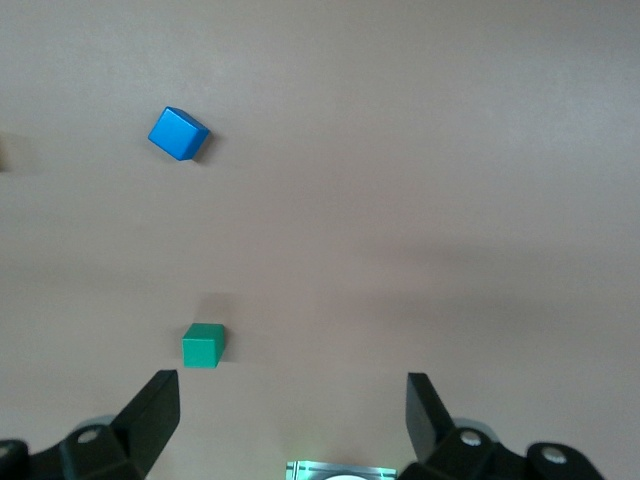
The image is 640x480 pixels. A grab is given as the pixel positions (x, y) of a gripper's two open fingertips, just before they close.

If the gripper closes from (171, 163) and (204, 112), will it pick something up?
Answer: Yes

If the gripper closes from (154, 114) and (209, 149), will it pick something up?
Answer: Yes

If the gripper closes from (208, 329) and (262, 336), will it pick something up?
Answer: No

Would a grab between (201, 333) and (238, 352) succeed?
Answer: No

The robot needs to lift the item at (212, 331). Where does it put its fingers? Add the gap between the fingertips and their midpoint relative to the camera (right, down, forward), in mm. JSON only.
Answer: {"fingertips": [[179, 339], [232, 349]], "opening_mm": 84, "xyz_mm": [-183, 162, 604]}

